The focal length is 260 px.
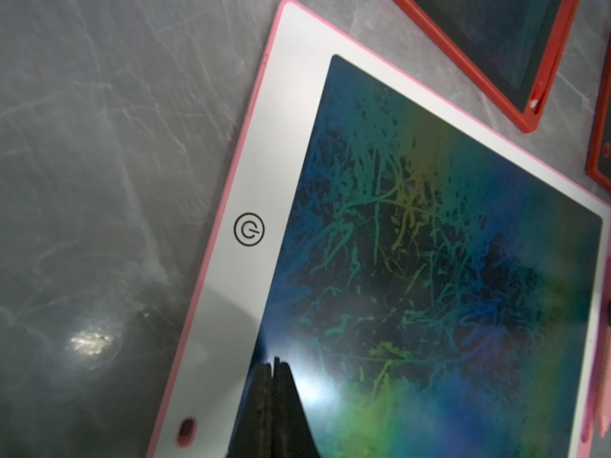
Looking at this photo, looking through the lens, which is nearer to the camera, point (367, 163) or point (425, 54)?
point (367, 163)

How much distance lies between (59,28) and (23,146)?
4.1 centimetres

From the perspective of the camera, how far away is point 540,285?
17.6 cm

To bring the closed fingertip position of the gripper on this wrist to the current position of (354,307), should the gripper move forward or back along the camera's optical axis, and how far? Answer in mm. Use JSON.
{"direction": "forward", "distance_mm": 27}

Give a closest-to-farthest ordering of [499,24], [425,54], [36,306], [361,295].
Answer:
[36,306]
[361,295]
[425,54]
[499,24]

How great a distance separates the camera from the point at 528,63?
17.6 cm

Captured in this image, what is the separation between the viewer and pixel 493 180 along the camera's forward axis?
16.2 cm

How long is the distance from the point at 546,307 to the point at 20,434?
0.877 feet

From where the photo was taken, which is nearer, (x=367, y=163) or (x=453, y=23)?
(x=367, y=163)

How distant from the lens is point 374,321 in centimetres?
12.6

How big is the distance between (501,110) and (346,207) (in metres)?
0.13

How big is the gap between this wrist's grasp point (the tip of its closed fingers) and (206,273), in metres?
0.05

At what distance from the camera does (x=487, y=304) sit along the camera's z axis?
157mm

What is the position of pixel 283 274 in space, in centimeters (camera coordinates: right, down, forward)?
(-1.0, 1.8, 10.9)

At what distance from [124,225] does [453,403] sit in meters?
0.18

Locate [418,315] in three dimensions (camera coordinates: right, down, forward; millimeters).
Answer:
(57, 41, 137)

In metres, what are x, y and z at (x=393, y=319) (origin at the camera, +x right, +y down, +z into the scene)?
(0.043, 0.042, 0.131)

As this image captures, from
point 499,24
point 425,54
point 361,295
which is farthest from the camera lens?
point 499,24

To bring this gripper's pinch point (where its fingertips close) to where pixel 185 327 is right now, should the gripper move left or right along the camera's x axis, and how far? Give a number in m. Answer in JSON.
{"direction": "left", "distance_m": 0.037}

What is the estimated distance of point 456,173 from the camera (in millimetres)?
150

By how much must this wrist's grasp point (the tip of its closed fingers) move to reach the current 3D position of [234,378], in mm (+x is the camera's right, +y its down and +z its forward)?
(-19, 4, 3)

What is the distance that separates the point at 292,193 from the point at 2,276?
0.339 ft

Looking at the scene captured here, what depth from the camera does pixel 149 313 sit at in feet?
0.30

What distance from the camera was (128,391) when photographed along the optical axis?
0.286 feet

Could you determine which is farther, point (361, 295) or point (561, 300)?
point (561, 300)

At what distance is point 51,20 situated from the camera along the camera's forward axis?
0.08m

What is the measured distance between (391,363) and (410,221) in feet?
0.22
